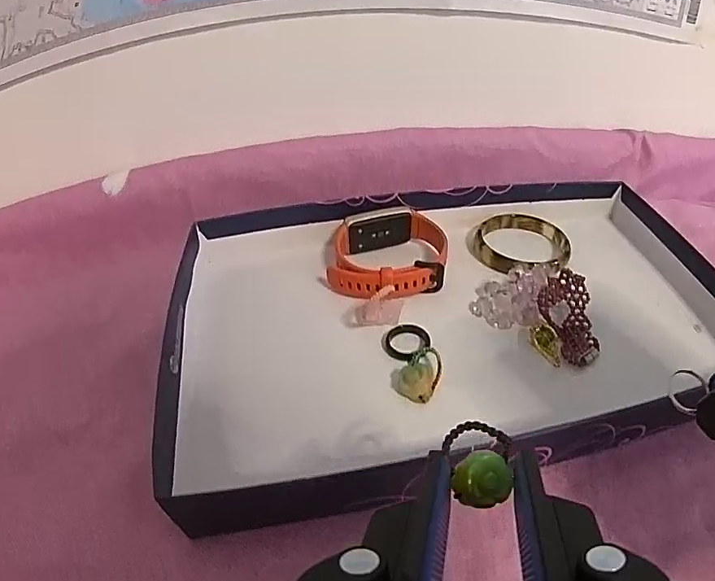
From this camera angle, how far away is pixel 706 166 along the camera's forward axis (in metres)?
0.394

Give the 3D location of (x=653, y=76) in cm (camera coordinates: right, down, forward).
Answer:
(25.0, -20.2, 36.1)

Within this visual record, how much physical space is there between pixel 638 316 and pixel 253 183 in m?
0.274

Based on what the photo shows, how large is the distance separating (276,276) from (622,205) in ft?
0.805

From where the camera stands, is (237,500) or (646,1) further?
(646,1)

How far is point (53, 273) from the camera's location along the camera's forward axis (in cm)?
34.1

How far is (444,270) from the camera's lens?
0.271 m

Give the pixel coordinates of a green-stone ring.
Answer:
(480, 478)

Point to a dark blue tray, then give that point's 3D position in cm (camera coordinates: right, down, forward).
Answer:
(166,382), at (-8.3, 3.7, 20.2)

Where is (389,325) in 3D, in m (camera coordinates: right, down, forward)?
(0.016, 0.018, 0.257)

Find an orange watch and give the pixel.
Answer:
[388, 263]

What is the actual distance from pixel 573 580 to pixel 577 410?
15.5 centimetres

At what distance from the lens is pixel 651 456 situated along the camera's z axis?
183 millimetres

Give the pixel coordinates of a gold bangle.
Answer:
(520,242)

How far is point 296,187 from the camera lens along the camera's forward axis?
36.3 cm

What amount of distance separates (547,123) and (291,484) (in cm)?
35.4

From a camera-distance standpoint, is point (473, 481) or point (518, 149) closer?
point (473, 481)

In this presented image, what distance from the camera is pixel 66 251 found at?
345mm

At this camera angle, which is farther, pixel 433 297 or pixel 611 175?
pixel 611 175

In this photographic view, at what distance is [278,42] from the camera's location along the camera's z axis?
322 millimetres

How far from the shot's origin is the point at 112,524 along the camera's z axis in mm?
178
